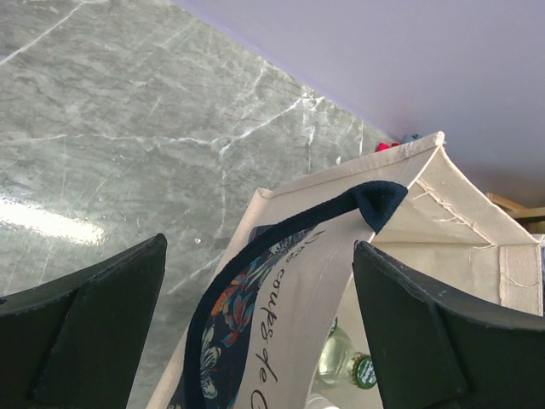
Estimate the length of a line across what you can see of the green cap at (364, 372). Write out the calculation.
True size ≈ 2.7 cm
Edges: (364, 354), (364, 388)
Size in pixels = 388 − 354 = 34 px
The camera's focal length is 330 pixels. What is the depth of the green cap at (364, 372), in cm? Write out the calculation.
Distance = focal length × true size ÷ size in pixels = 330 × 2.7 ÷ 34 = 26.2 cm
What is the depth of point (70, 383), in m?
0.080
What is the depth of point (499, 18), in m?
0.354
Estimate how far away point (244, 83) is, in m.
0.451
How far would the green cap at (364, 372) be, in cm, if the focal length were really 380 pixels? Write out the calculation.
Distance = focal length × true size ÷ size in pixels = 380 × 2.7 ÷ 34 = 30.2 cm
